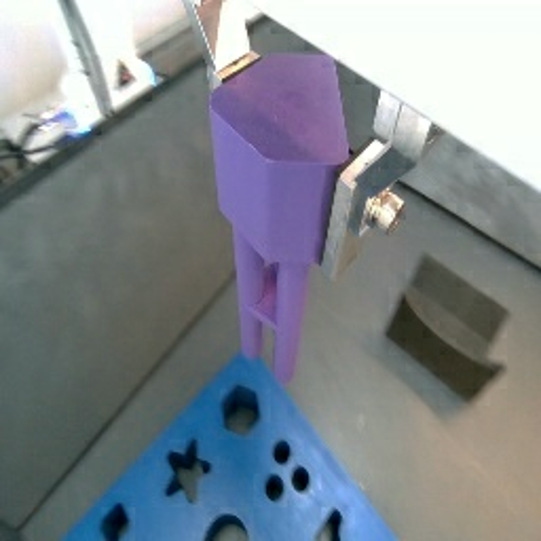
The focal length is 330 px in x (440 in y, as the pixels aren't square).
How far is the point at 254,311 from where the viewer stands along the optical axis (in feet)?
0.66

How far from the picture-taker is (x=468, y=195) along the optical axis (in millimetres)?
538

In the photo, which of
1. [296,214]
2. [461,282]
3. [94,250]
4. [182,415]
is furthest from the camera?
[461,282]

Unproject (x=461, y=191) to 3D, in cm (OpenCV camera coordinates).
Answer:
(32.6, -10.1, 54.2)

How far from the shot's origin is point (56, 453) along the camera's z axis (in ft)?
1.19

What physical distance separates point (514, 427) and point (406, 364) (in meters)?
0.13

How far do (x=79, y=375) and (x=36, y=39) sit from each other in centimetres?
69.4

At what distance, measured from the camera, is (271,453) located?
33.5 cm

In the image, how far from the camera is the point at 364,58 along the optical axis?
0.08m

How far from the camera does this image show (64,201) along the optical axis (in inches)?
14.38

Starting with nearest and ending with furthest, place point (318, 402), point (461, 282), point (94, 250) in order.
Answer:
1. point (94, 250)
2. point (318, 402)
3. point (461, 282)

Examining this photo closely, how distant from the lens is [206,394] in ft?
1.19

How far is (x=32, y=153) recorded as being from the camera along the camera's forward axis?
57.1 centimetres

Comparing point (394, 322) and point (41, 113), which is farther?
point (41, 113)

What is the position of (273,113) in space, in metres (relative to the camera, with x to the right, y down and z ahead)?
(0.004, -0.052, 0.143)

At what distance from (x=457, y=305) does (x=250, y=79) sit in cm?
42.2

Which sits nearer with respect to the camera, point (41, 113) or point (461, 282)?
point (461, 282)

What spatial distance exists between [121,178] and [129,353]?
0.16 m

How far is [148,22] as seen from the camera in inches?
34.72

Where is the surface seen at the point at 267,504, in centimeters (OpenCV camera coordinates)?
(0.3, 16.6, 31.4)

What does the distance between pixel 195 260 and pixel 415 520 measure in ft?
1.15

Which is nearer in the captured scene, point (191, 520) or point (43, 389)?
point (191, 520)

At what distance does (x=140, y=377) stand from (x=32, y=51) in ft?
2.32
